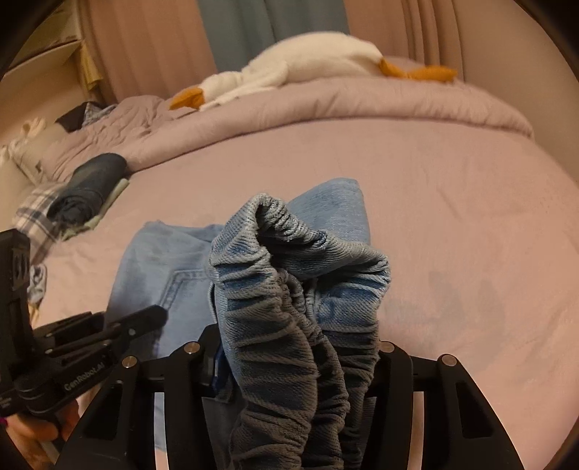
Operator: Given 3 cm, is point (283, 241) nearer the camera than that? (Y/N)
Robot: N.
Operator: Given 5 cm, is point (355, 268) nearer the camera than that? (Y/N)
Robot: N.
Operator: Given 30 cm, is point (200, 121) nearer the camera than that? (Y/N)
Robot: N.
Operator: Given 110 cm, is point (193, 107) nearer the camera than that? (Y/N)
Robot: Y.
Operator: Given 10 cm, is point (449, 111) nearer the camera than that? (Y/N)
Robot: N.
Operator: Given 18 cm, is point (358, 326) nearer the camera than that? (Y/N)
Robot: Y.
